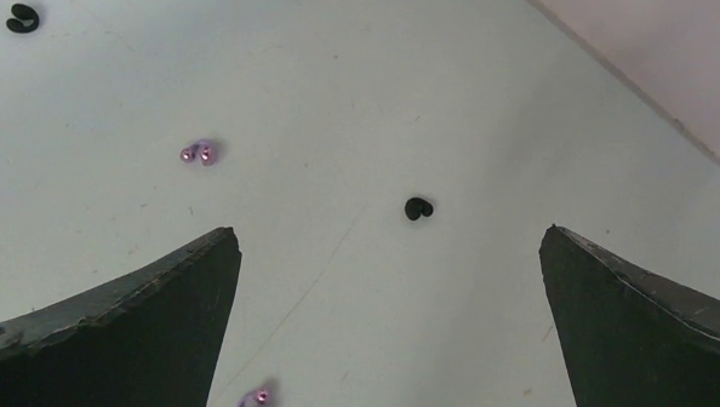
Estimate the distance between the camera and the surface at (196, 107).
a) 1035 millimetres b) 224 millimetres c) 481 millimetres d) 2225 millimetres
c
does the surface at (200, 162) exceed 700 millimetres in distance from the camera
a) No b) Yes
a
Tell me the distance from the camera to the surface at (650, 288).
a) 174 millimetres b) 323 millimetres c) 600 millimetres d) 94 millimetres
d
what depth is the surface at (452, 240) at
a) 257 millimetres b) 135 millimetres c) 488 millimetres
c
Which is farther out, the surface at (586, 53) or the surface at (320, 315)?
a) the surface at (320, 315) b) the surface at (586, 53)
b
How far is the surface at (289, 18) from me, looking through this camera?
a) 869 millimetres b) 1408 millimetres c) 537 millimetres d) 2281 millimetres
c
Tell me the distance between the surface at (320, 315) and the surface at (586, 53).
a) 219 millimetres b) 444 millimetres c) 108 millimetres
b
